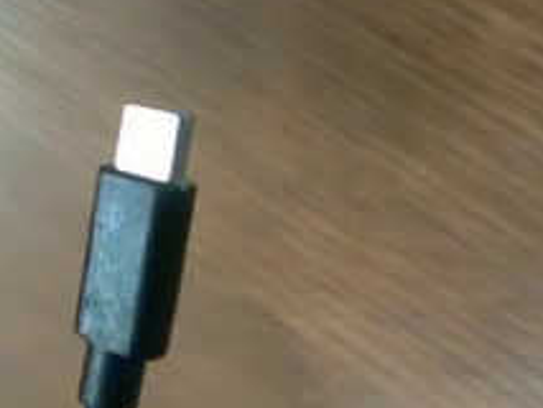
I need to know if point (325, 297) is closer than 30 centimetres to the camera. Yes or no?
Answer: yes
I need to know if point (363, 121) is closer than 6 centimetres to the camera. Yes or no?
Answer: no
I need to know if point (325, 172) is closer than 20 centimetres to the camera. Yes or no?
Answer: yes
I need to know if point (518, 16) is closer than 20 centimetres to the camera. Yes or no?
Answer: yes
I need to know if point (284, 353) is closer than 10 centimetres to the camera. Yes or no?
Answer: no
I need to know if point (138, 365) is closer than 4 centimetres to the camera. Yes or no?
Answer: no
